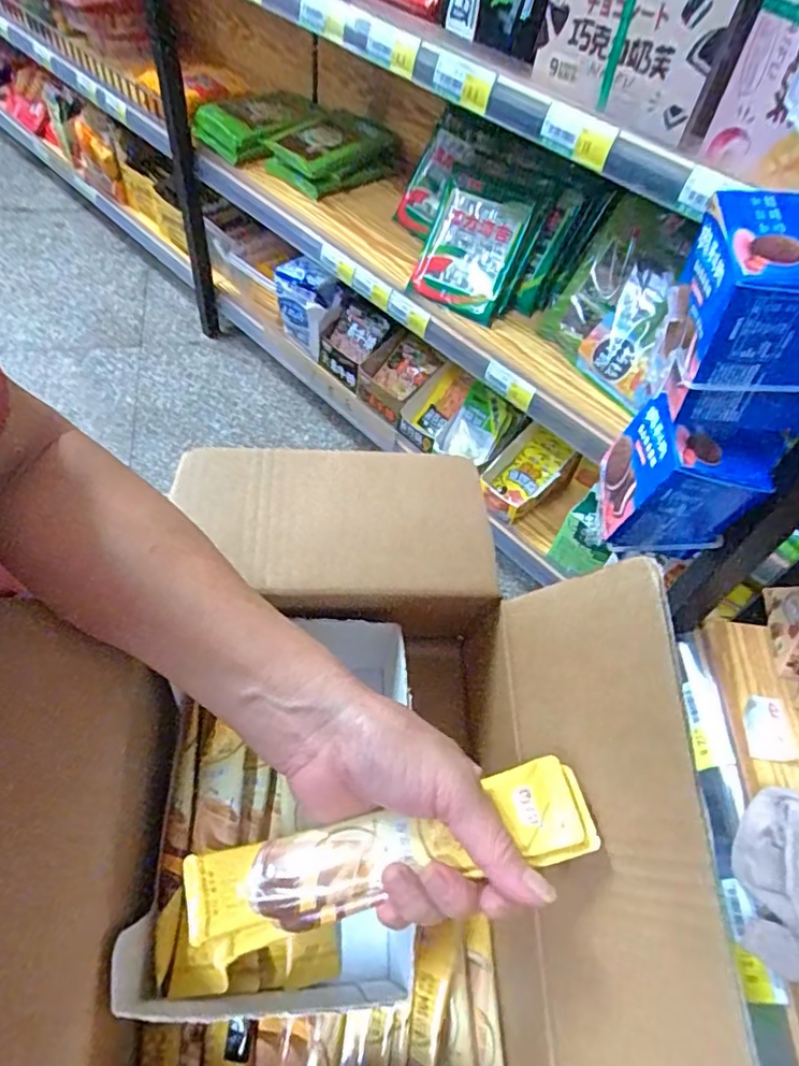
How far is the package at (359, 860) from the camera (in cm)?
27.4
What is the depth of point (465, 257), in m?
0.80
